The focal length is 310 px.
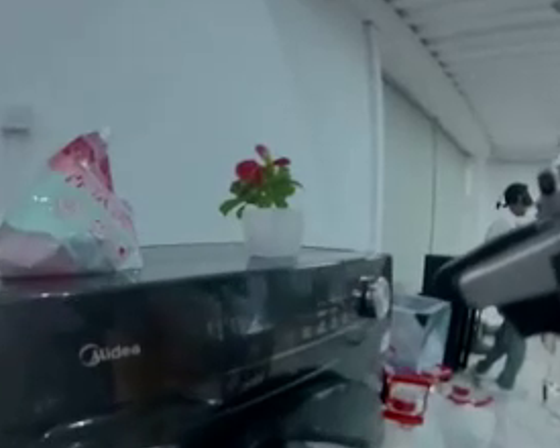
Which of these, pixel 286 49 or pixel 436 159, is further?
pixel 436 159

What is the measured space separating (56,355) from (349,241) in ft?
5.75

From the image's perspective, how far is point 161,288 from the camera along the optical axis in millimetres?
222

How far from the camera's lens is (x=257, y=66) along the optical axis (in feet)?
4.32

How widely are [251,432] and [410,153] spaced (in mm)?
3005

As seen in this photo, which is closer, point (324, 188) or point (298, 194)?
point (298, 194)

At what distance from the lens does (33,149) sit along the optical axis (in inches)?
27.98

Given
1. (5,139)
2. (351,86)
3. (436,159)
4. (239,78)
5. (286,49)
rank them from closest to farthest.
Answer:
(5,139) < (239,78) < (286,49) < (351,86) < (436,159)

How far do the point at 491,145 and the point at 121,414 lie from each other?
6.35 metres

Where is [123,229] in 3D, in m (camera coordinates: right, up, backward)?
(-0.158, 0.000, -0.288)

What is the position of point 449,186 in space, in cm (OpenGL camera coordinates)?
(215.2, 53.8, -387.2)

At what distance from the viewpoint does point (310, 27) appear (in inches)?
63.35

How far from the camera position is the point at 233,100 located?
47.87 inches

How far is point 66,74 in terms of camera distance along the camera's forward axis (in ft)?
2.54

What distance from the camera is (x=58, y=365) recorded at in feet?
0.53

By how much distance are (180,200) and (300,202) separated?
0.63 m

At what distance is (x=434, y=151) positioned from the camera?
3425 mm

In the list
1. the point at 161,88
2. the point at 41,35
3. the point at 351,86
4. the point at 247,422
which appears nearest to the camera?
the point at 247,422

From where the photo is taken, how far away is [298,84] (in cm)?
151.0

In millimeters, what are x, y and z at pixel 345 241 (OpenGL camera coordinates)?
(377, -94, -1794)

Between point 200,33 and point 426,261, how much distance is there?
225.0 centimetres

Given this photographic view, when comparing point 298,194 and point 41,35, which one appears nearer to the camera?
point 41,35

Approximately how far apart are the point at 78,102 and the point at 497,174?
5.92 metres
